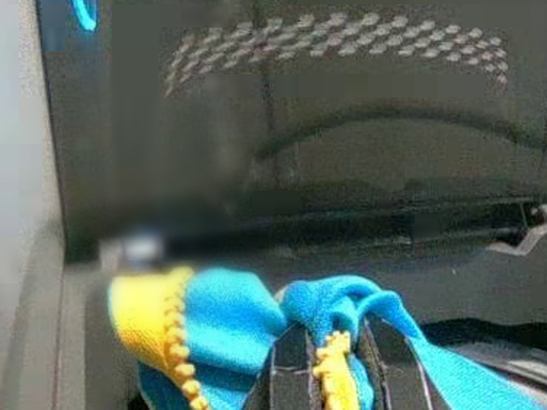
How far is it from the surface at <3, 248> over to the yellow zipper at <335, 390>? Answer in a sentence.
The distance is about 57.2 cm.
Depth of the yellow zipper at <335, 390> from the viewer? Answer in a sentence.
It's 8.1 cm away.
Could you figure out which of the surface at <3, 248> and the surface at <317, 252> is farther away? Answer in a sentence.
The more distant is the surface at <3, 248>.
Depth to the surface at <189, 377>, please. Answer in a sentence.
It's about 10.8 cm away.
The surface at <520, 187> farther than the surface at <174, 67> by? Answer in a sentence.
That's about 9.7 cm.
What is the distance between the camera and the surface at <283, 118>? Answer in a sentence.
The surface at <283, 118> sits about 45.5 cm away.
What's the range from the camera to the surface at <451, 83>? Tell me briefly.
48.1 cm.
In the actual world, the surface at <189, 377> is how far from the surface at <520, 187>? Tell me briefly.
Close to 46.9 cm.
